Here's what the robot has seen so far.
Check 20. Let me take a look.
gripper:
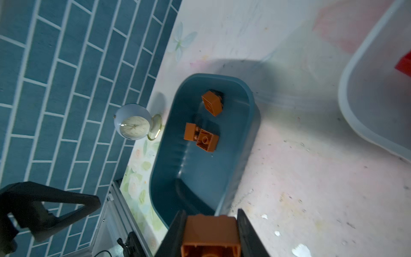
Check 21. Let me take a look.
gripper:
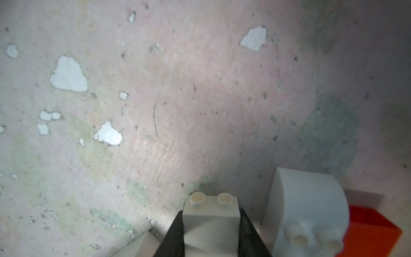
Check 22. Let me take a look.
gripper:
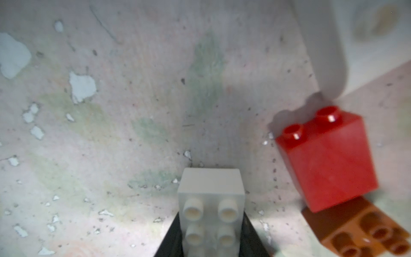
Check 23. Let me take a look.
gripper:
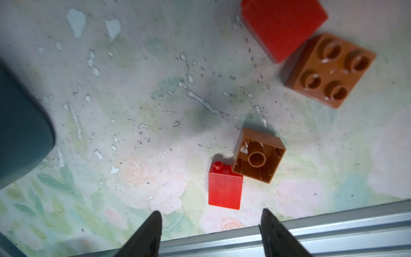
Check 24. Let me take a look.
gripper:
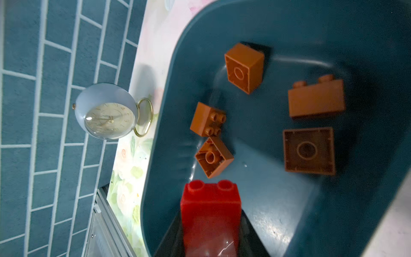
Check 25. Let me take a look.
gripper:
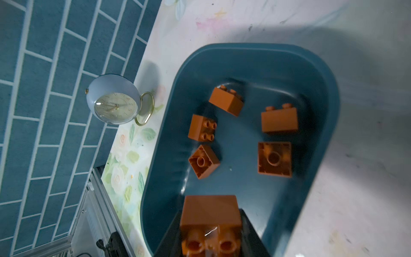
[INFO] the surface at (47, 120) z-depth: 12.9 in
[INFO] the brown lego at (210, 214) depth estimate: 3.0 in
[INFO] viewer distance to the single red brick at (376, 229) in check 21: 2.9 in
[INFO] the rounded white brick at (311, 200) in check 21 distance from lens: 2.8 in
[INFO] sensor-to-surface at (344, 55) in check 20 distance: 7.2 in
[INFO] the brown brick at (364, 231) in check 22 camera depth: 2.7 in
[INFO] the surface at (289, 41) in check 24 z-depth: 4.6 in
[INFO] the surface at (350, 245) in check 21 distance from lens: 3.0 in
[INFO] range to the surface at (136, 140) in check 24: 12.0 in
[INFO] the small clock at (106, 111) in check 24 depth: 8.9 in
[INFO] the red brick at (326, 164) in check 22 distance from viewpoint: 2.6 in
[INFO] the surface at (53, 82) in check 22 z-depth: 2.9 in
